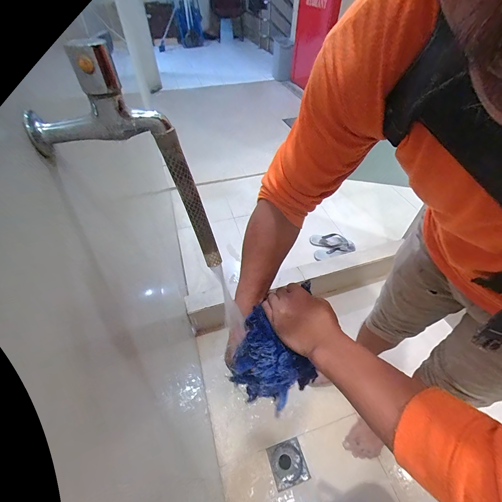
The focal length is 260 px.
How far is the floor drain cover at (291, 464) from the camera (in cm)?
86.6
